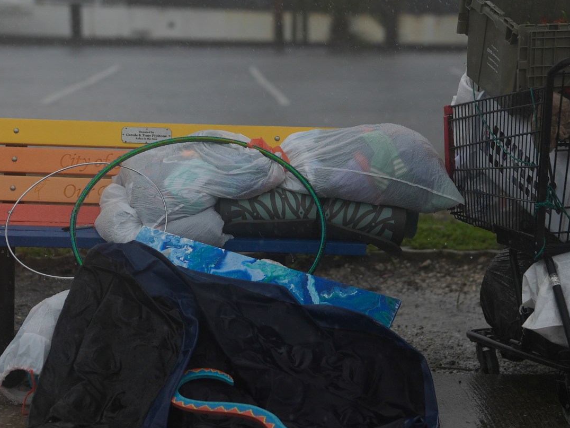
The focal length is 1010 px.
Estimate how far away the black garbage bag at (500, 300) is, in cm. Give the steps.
Endpoints: (500, 252), (519, 340)
Actual size ≈ 29.5 cm
Size in pixels = √((519 − 500)² + (340 − 252)²) = 90 px
Depth = focal length × actual size / size in pixels = 1010 × 29.5 / 90 = 331.1 cm
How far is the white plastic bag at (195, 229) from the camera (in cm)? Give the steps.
Endpoints: (170, 220), (231, 237)
Actual size ≈ 19.9 cm
Size in pixels = √((231 − 170)² + (237 − 220)²) = 63 px
Depth = focal length × actual size / size in pixels = 1010 × 19.9 / 63 = 319.0 cm
